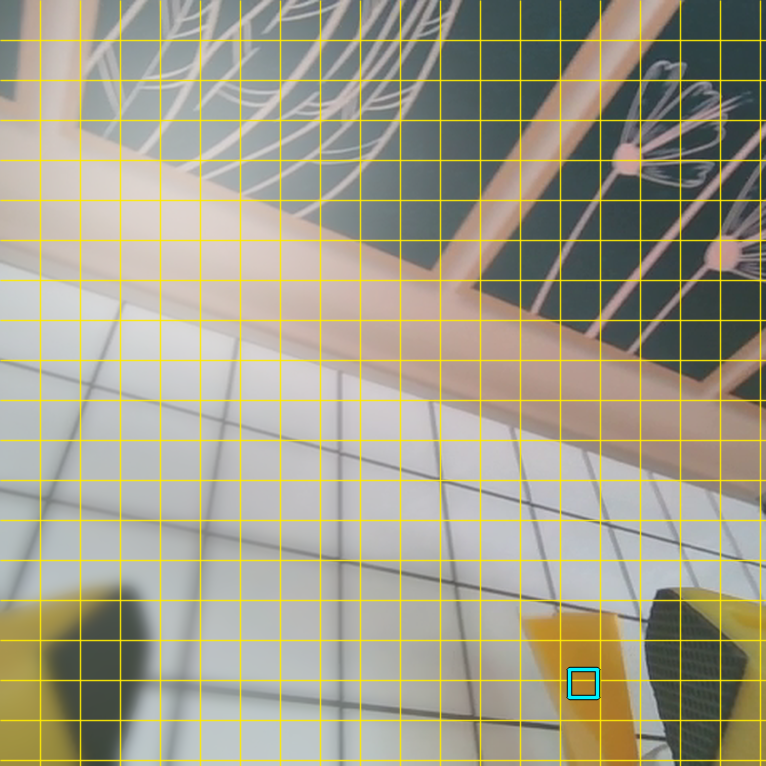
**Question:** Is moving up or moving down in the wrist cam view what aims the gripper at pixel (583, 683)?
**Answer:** down

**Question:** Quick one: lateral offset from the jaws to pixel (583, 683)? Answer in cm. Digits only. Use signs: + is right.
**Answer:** 10.7

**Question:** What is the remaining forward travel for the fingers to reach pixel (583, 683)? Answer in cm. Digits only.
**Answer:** 17.2

